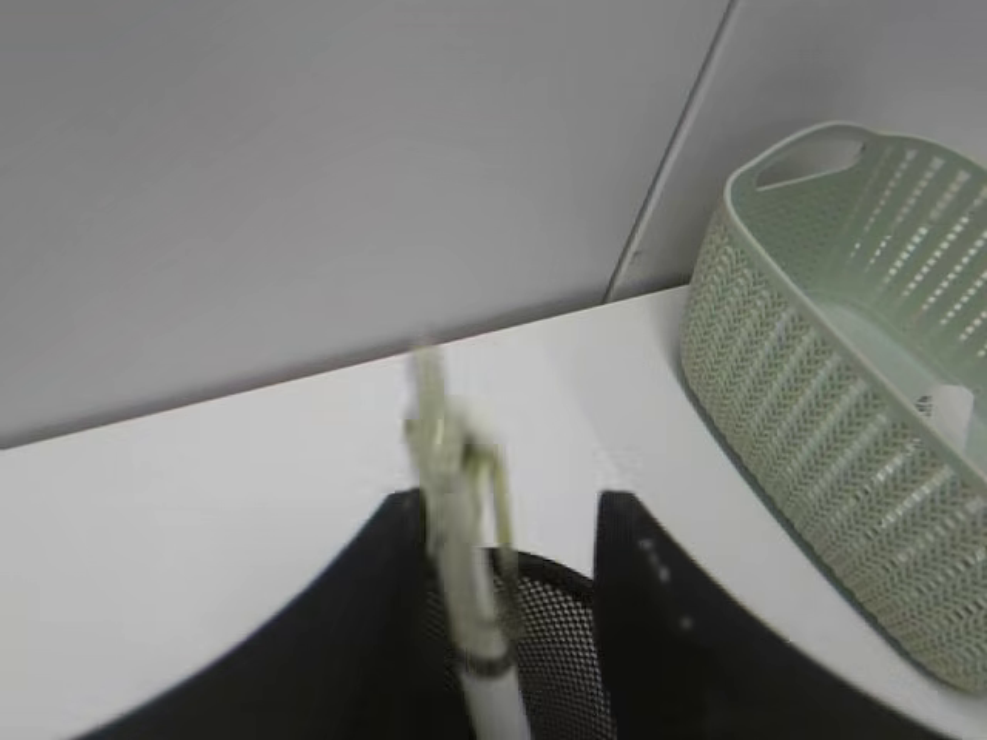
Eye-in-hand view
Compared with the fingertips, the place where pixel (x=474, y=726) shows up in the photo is lower.
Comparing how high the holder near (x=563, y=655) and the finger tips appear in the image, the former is lower.
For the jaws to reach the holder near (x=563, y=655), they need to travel 1.3 centimeters right, 5.0 centimeters down and 3.4 centimeters forward.
